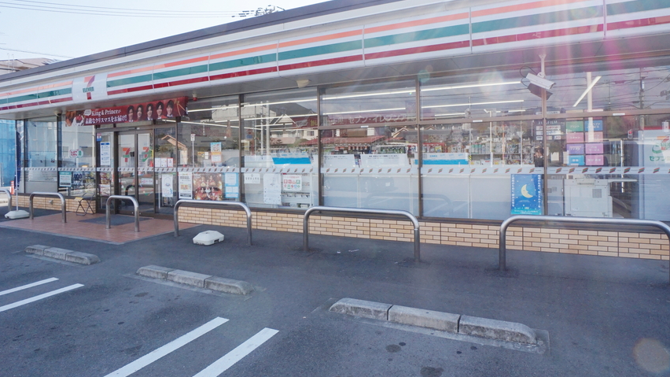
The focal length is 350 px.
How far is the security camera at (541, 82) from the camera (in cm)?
468.9
